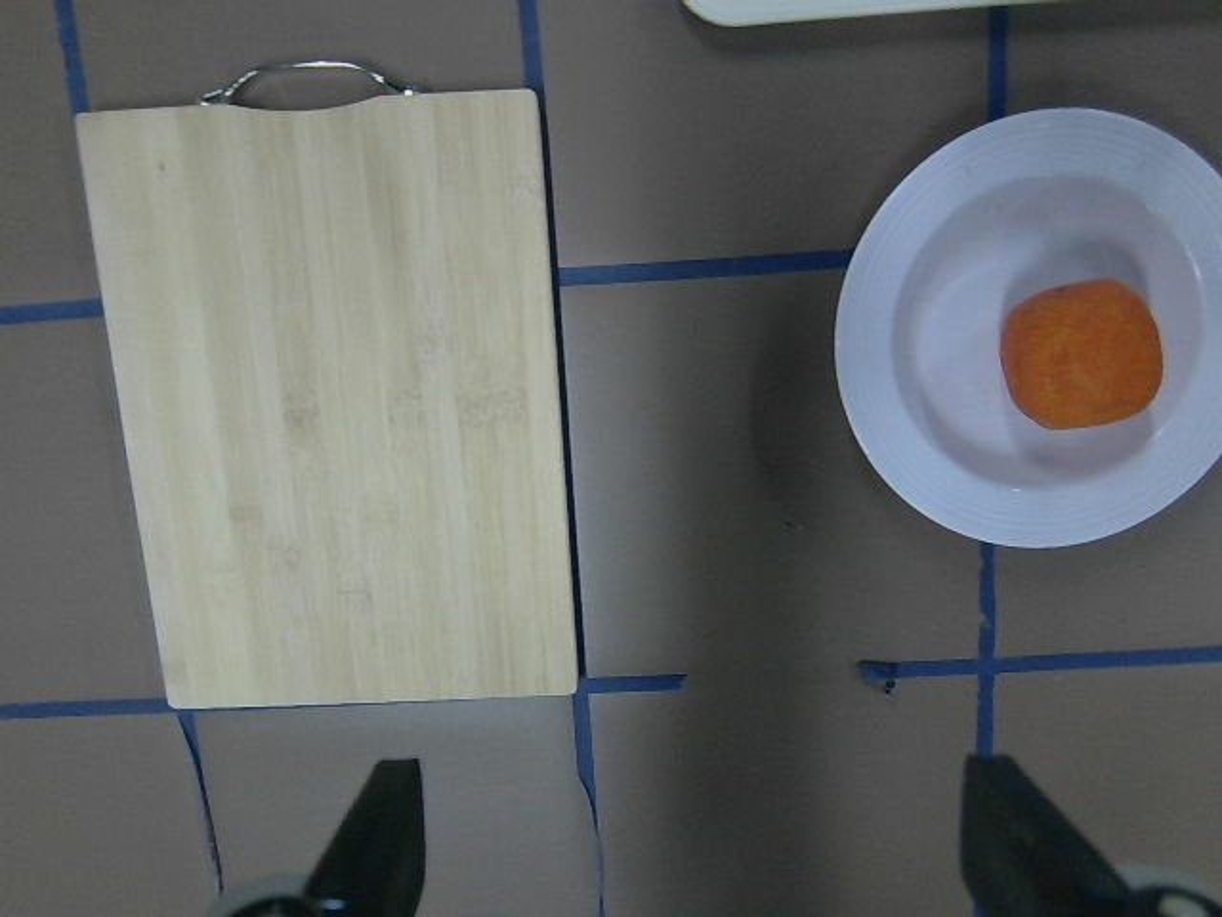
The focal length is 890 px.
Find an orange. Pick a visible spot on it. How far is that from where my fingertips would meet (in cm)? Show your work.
Where the fingertips would meet: pixel (684, 779), depth ≈ 16.0 cm
Orange: pixel (1079, 342), depth ≈ 43.9 cm
Ahead = object depth - fingertip depth = 43.9 - 16.0 = 27.9 cm
Right of the fingertips ≈ 21.8 cm
Down from the fingertips ≈ -11.7 cm
Distance = sqrt(ahead^2 + right^2 + down^2) = sqrt(27.9^2 + 21.8^2 + (-11.7)^2) = 37.3 cm
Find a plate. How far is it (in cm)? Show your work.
Position in the image: (1037, 201)
Edges: (1028, 113), (1028, 545)
Span in pixels = 545 - 113 = 432 px
True span ≈ 22.0 cm
Depth = focal length * true span / span in pixels = 890 * 22.0 / 432 = 45.3 cm
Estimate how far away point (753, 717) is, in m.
0.528
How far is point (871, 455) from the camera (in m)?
0.464
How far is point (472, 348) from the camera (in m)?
0.478
